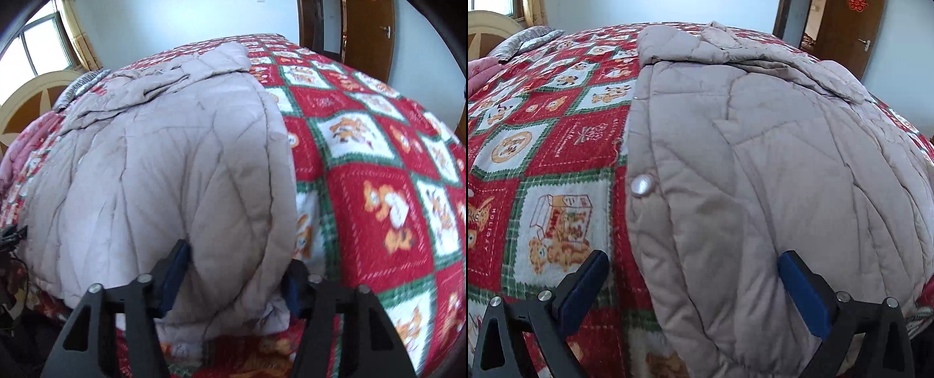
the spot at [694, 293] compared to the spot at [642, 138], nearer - The spot at [694, 293]
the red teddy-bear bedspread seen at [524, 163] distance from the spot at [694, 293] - 17.6 cm
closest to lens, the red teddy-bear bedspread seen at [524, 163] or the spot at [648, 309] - The spot at [648, 309]
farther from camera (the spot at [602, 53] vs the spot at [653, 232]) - The spot at [602, 53]
